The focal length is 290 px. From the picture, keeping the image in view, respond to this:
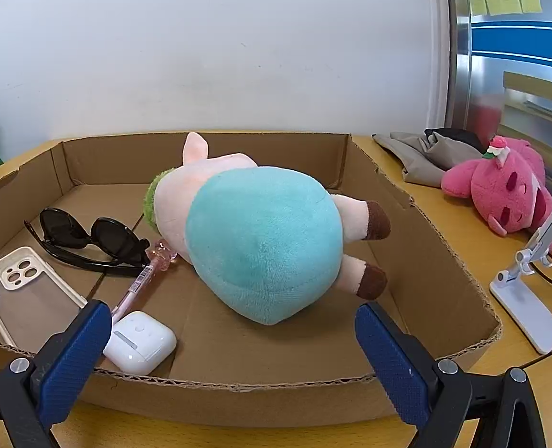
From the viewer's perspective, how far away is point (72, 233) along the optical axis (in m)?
0.233

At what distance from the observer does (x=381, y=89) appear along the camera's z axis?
79.4 cm

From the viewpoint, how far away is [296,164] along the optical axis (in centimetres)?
41.0

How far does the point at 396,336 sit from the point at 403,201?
167mm

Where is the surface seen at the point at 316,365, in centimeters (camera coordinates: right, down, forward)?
(2.9, 9.2, 17.7)

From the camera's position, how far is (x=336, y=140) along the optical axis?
0.396 metres

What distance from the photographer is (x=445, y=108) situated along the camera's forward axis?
0.809 meters

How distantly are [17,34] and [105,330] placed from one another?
1.217 meters

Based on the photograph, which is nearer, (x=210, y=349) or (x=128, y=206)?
(x=210, y=349)

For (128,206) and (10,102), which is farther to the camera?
(10,102)

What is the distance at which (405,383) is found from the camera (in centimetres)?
7.1

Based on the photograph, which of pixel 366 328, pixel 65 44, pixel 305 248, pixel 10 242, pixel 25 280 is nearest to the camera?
pixel 366 328

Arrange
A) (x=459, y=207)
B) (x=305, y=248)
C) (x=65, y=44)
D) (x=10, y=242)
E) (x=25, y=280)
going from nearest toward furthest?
(x=305, y=248) < (x=25, y=280) < (x=10, y=242) < (x=459, y=207) < (x=65, y=44)

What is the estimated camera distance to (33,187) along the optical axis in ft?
0.982

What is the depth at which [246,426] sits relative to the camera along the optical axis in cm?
13.3

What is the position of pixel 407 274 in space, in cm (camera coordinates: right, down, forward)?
(10.6, 4.0, 21.7)

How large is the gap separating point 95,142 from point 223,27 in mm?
553

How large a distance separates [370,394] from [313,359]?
7.5 cm

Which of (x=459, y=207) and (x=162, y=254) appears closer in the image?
(x=162, y=254)

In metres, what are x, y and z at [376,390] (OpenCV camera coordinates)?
(0.046, 0.071, 0.107)

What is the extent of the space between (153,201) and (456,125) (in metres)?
0.966

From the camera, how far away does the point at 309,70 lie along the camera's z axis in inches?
30.07

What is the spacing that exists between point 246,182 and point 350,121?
2.512 ft
